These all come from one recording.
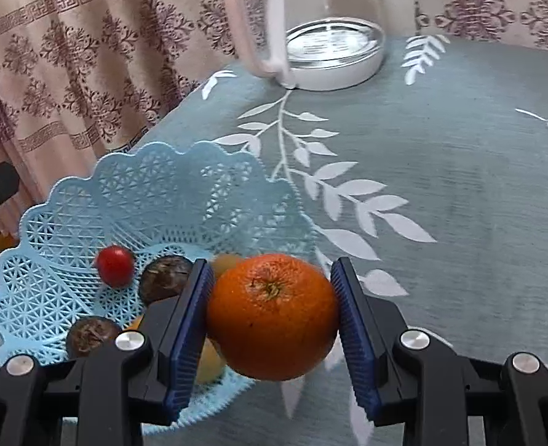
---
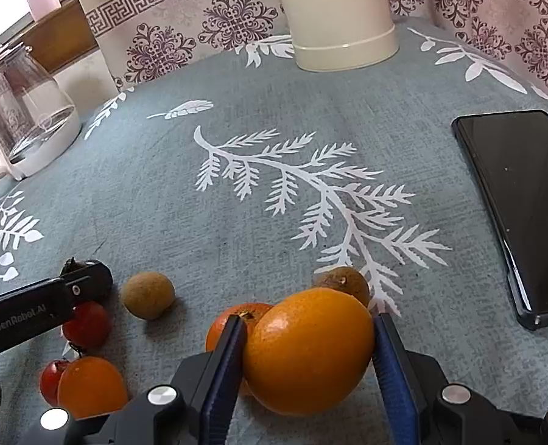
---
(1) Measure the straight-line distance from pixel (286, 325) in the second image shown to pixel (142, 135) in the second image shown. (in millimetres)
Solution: Approximately 354 millimeters
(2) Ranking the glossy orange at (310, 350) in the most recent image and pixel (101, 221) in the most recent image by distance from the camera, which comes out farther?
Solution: Pixel (101, 221) in the most recent image
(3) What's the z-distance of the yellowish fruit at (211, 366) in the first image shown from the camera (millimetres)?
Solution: Approximately 190 millimeters
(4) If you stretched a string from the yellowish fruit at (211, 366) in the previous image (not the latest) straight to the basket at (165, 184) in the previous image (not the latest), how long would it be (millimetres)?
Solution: Approximately 155 millimeters
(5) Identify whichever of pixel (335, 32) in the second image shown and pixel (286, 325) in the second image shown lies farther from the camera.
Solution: Pixel (335, 32) in the second image shown
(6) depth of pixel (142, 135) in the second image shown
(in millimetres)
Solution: Approximately 398 millimeters
